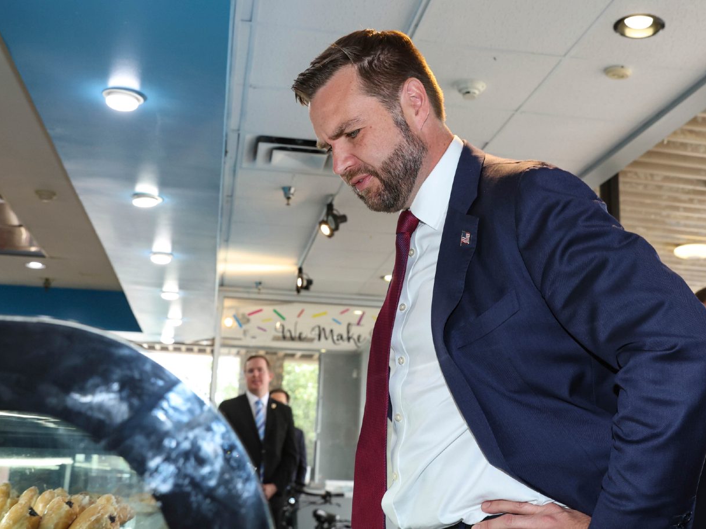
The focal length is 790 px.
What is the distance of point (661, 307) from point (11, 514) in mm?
702

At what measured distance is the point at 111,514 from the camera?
2.18 ft

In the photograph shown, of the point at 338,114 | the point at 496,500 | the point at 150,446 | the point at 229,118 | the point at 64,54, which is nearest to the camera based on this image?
the point at 150,446

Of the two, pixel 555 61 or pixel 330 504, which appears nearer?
pixel 555 61

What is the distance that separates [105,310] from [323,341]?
2762 millimetres

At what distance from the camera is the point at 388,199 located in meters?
1.26

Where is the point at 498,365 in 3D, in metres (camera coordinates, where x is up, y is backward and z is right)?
(-0.13, -1.01, 0.18)

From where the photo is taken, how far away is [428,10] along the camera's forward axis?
9.86 ft

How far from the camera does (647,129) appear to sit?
4048mm

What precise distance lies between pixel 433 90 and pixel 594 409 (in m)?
0.61

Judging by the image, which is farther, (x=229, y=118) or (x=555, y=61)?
(x=229, y=118)

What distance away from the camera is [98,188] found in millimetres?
4428

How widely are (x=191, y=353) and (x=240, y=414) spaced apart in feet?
29.1

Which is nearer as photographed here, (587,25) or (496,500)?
(496,500)

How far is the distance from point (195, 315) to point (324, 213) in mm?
3393

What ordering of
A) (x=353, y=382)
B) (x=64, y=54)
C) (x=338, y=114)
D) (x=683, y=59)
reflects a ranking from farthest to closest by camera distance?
(x=353, y=382)
(x=683, y=59)
(x=64, y=54)
(x=338, y=114)

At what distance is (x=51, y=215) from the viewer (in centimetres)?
625

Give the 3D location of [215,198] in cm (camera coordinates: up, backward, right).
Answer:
(39, -455, -80)

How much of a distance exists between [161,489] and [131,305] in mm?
8073

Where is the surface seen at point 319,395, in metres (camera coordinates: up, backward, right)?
(-1.43, -8.58, -0.37)

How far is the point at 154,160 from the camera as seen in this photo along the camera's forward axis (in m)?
3.95

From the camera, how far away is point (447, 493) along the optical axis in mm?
1027

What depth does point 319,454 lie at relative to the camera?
329 inches
